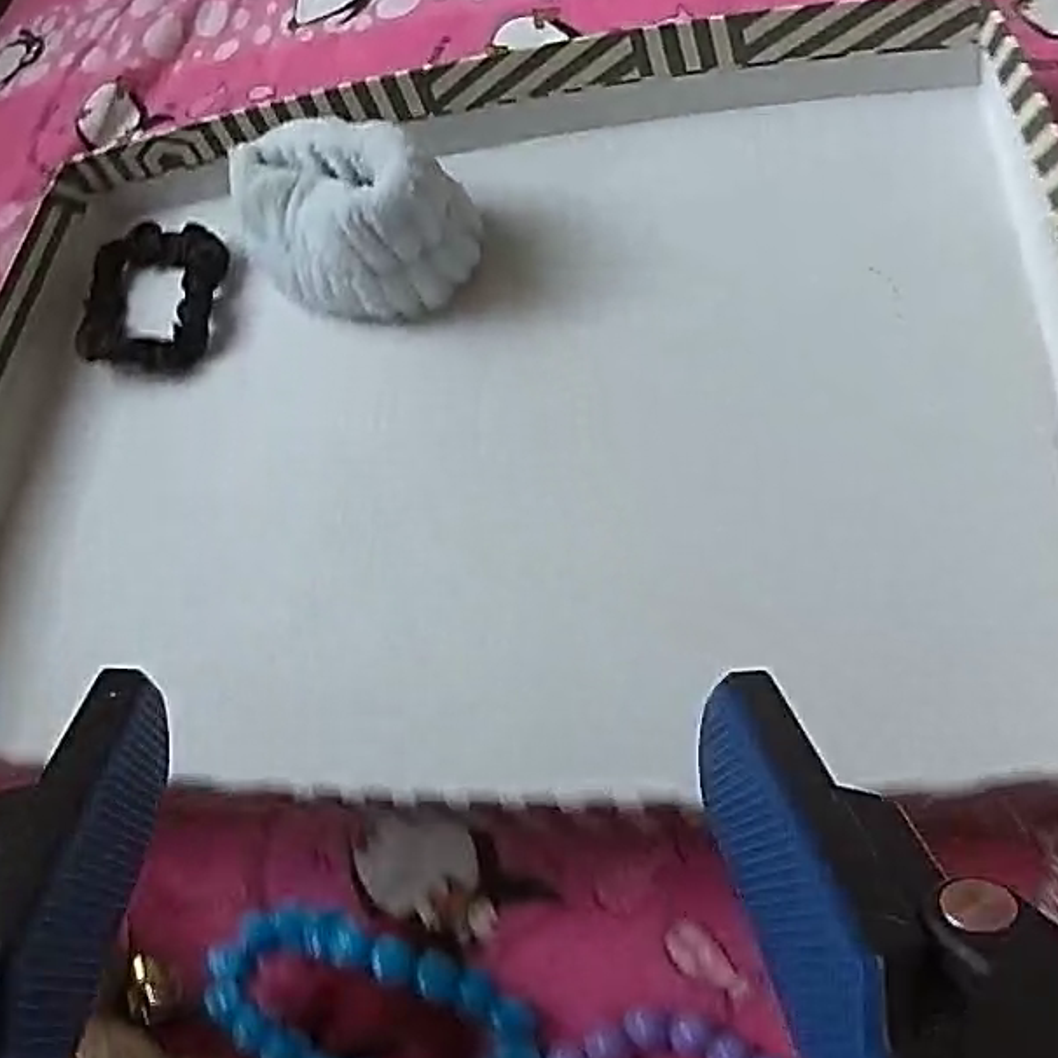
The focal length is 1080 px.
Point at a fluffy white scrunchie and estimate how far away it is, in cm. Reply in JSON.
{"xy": [353, 217], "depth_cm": 28.8}
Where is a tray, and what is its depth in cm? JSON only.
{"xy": [779, 383], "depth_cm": 26.3}
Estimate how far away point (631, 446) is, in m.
0.269
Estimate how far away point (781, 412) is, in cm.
25.8
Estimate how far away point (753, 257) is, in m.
0.287
